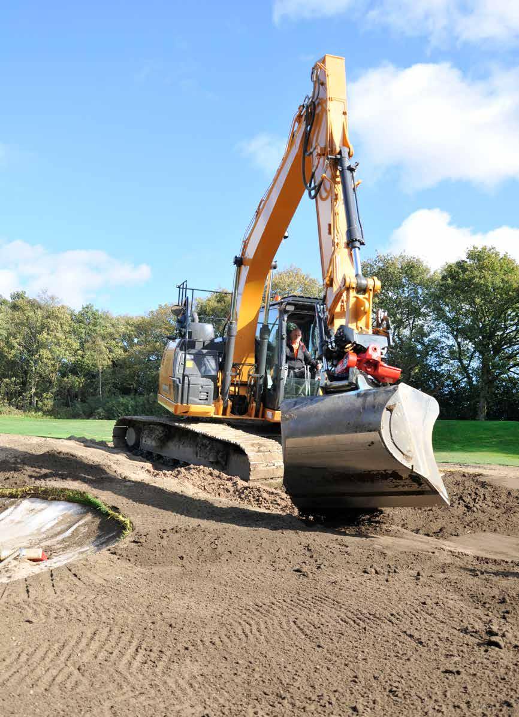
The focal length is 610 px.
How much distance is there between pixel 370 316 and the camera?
6.58 m

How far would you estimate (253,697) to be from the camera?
9.30ft

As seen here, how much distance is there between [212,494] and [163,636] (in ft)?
15.1

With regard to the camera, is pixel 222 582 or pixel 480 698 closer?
pixel 480 698

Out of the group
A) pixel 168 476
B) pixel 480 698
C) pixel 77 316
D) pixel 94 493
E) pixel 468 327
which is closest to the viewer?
pixel 480 698

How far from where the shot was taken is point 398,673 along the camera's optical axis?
3.03 meters

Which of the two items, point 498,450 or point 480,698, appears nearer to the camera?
point 480,698

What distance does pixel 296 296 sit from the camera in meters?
9.83

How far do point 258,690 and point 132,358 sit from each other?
1564 inches

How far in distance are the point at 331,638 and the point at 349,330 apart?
319cm

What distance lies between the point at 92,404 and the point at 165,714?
38.6 metres

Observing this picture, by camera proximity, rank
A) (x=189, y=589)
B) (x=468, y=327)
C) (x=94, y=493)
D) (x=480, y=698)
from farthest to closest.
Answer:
(x=468, y=327) → (x=94, y=493) → (x=189, y=589) → (x=480, y=698)

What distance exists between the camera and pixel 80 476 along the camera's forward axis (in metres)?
9.08

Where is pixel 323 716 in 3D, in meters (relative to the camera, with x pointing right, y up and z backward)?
(0.28, -1.56, -2.66)

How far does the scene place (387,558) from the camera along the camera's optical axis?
5039mm

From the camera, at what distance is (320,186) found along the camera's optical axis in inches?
307

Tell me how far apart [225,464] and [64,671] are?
256 inches

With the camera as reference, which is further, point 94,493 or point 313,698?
point 94,493

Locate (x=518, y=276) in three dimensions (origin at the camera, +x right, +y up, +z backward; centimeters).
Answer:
(1160, 367, -2752)

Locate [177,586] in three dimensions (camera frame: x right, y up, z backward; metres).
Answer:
(-0.60, -1.66, -4.46)

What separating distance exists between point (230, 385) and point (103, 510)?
383 centimetres

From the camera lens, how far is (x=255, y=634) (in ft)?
11.7

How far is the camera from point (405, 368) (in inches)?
1164
